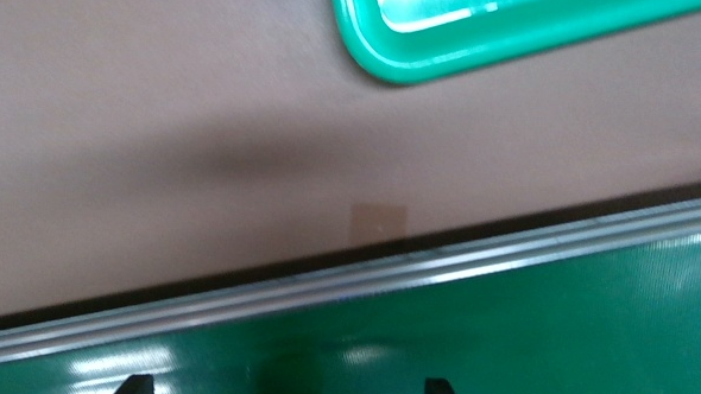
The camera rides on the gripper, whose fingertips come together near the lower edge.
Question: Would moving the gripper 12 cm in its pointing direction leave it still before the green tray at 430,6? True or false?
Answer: False.

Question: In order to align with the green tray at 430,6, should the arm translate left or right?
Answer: Right, as far as I can tell.

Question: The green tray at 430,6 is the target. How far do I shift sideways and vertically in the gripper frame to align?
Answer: It's 6.0 cm to the right and 15.2 cm up.

